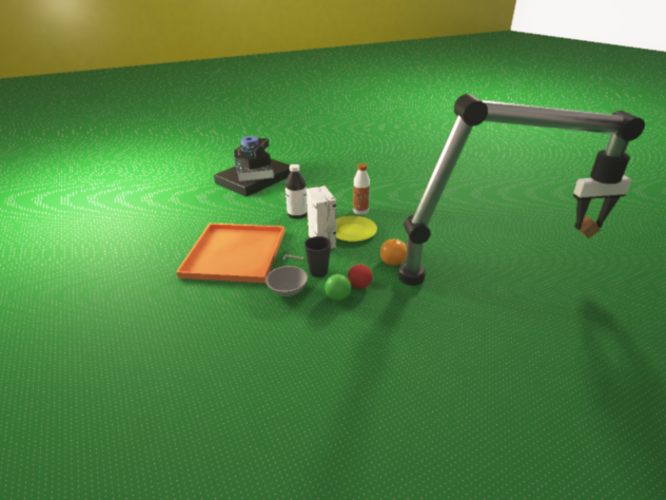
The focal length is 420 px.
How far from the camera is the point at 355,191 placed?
1.45 metres

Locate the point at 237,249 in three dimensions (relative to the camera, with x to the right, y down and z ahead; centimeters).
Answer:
(-29.3, -0.2, 130.4)

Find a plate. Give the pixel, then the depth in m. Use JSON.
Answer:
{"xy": [354, 228], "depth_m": 1.400}

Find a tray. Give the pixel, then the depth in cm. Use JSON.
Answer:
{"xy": [233, 253], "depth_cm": 128.5}

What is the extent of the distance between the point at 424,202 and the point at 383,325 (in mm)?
316

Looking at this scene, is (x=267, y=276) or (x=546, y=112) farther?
(x=267, y=276)

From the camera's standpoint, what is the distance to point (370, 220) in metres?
1.42

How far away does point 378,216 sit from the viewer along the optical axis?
4.827 ft

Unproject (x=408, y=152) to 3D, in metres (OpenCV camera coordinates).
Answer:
(0.350, -0.454, 1.973)

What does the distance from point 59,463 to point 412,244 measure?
0.86 metres

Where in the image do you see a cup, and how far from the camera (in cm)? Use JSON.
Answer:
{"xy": [317, 256], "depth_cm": 113.7}

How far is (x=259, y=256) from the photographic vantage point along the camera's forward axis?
1.27 m

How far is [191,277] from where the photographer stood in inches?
46.76

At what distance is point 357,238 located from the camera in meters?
1.33

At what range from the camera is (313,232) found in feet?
4.28

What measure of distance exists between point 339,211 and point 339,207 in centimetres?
3.2

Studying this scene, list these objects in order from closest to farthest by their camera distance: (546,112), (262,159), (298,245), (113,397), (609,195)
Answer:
(113,397), (546,112), (609,195), (298,245), (262,159)

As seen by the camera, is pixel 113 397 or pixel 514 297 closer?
pixel 113 397

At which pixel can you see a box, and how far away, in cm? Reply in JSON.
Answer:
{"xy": [321, 213], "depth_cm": 122.9}

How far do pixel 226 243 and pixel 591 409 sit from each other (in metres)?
1.04

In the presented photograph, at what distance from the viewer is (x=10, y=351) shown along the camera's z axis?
38.14 inches
